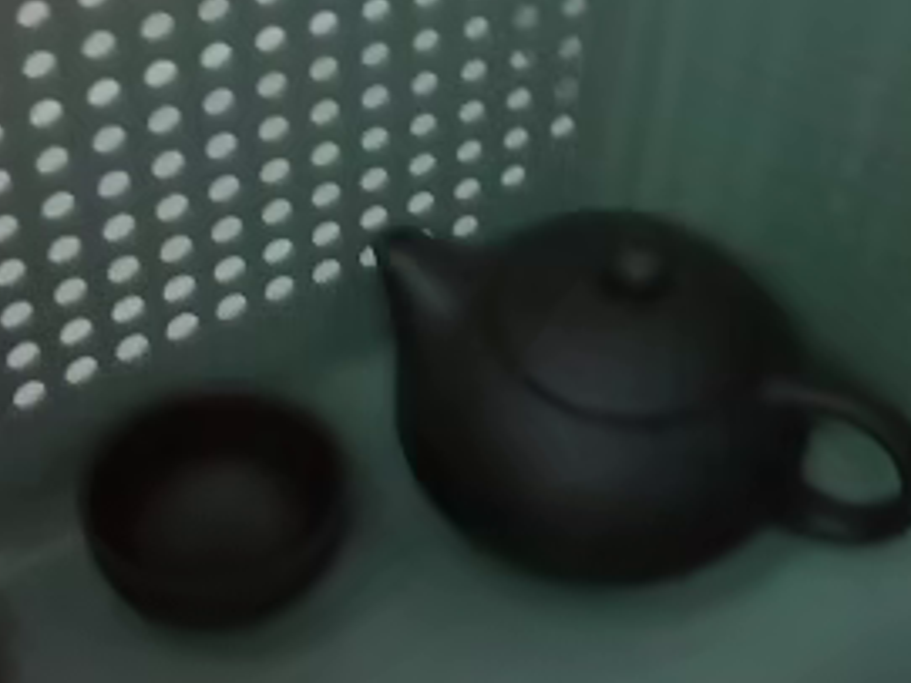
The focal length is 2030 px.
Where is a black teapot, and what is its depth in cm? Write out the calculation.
Position in the image: (606, 398)
Endpoints: (642, 218), (674, 569)
Size in pixels = √((674 - 642)² + (569 - 218)²) = 352 px
True size ≈ 7.1 cm
Depth = focal length · true size / size in pixels = 2030 · 7.1 / 352 = 40.9 cm
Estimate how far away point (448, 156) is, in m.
0.400
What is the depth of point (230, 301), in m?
0.393
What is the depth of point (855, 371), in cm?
43.3
